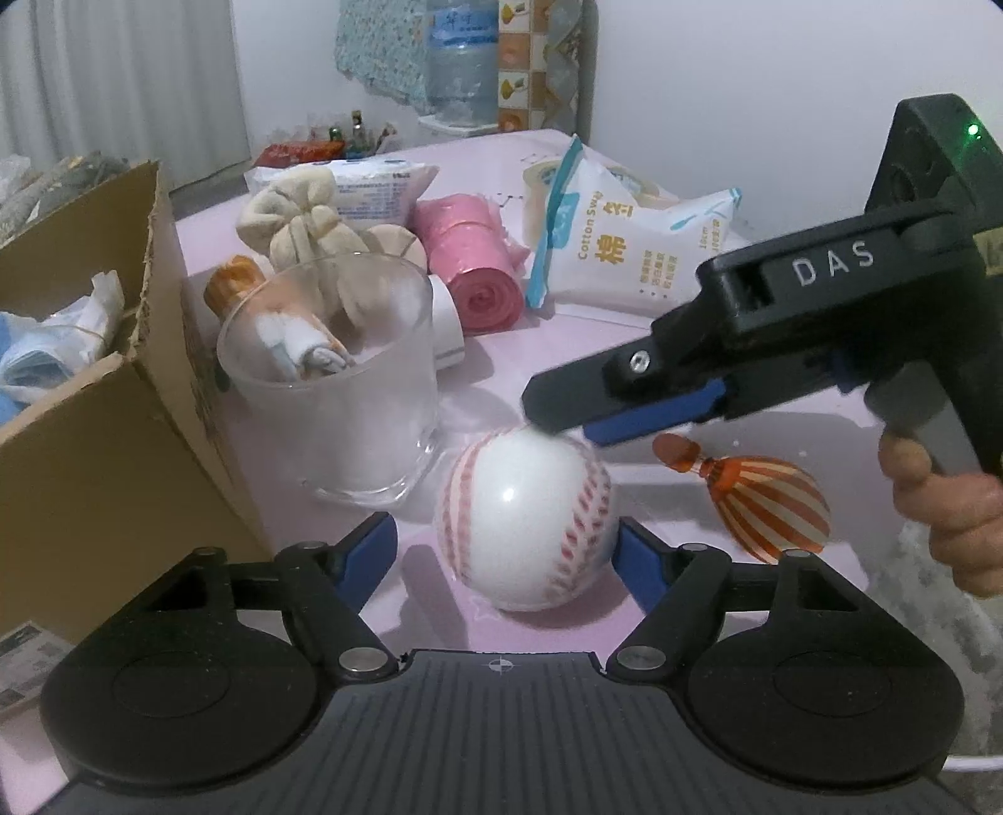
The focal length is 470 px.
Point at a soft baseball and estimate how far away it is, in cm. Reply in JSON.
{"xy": [527, 513], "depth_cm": 12.3}
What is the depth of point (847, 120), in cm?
49.5
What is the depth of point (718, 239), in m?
0.232
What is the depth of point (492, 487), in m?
0.127
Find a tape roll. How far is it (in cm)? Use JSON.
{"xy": [538, 179], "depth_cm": 30.7}
